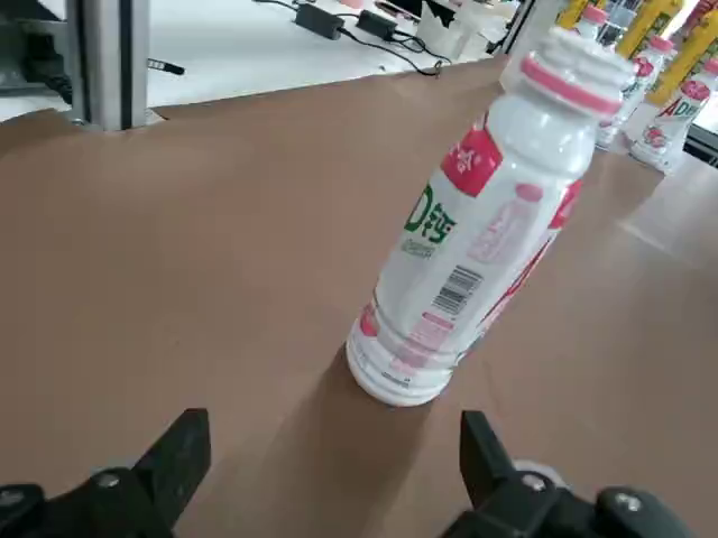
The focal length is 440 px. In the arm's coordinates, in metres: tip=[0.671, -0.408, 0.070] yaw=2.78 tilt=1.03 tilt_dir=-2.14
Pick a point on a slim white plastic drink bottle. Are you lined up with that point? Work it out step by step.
Slim white plastic drink bottle: pixel (471, 241)
Going straight down, the gripper lands at: (295, 495)
Offset right in the image ≈ 0.041 m
Offset up in the image ≈ 0.062 m
Image right, in the arm's axes = (cos(yaw), sin(yaw)) = (cos(2.78), sin(2.78)) = (-0.935, 0.354)
Image up, in the arm's axes = (-sin(yaw), cos(yaw)) = (-0.354, -0.935)
Move = offset right × image right + offset up × image up = 0.041 × (-0.935, 0.354) + 0.062 × (-0.354, -0.935) = (-0.060, -0.043) m
Target = tip + move = (0.671, -0.408) + (-0.060, -0.043) = (0.611, -0.451) m
Length of the move = √((-0.060)² + (-0.043)²) = 0.074 m
Lined up (within 0.02 m)? 0.074 ≥ 0.02, so no
